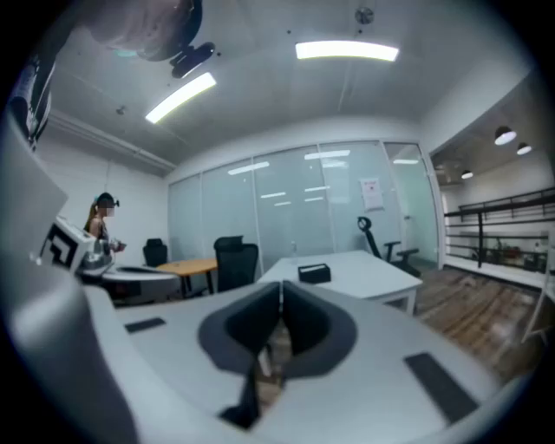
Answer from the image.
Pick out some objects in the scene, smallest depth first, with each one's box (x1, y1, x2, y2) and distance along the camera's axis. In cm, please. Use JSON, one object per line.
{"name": "black box", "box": [298, 264, 331, 284], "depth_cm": 75.8}
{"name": "black office chair", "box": [214, 236, 258, 292], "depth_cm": 121.9}
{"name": "wooden table", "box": [157, 258, 218, 296], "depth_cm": 137.0}
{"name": "white paper poster", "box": [360, 178, 383, 211], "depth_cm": 164.5}

